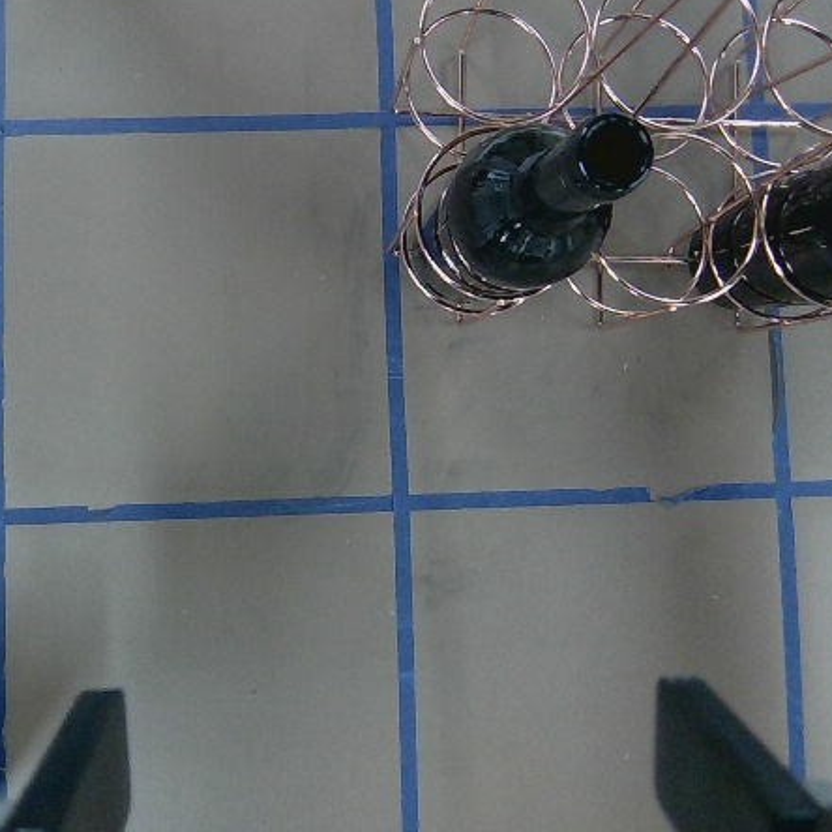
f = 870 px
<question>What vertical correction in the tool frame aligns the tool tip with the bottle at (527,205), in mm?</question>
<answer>It's 112mm up in the gripper's frame.</answer>
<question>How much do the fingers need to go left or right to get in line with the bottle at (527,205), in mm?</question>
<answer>70mm to the right, roughly.</answer>
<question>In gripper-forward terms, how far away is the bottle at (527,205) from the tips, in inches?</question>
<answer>About 7.8in, forward only.</answer>
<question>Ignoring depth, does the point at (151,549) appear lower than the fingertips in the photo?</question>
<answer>No.</answer>
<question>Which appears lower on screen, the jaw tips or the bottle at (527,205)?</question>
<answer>In the image, the jaw tips appear lower than the bottle at (527,205).</answer>
